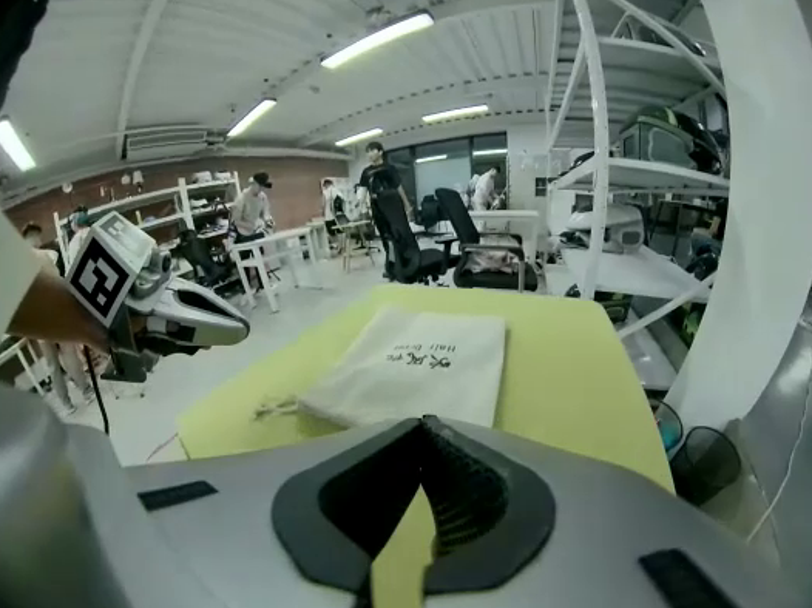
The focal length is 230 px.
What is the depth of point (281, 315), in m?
2.292
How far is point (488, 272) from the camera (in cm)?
144.1
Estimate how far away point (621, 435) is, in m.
0.191
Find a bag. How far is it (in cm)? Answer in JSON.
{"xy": [412, 361], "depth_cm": 34.6}
